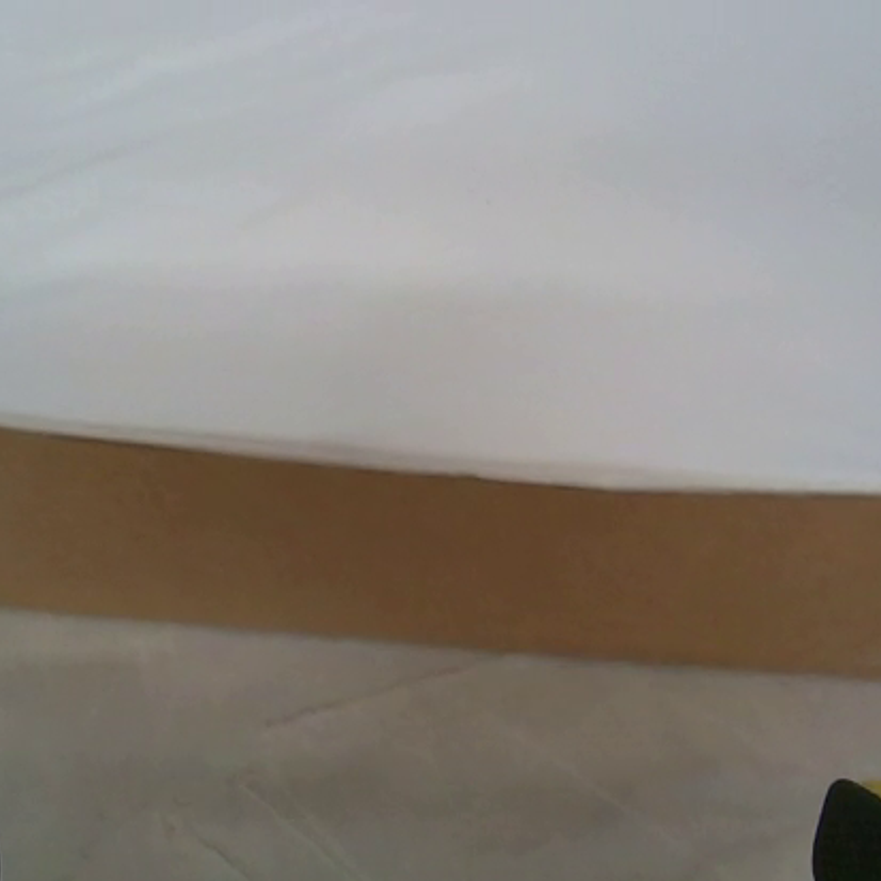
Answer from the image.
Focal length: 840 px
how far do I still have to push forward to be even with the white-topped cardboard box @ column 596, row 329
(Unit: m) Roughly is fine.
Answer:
0.05 m.
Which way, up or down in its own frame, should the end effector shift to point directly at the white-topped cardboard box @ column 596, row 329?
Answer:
The gripper should go up.
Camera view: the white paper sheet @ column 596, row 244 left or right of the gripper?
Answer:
From what I can see, right.
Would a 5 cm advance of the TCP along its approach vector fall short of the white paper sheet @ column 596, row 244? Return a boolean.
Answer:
true
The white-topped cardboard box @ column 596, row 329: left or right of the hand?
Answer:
Hmm, right.
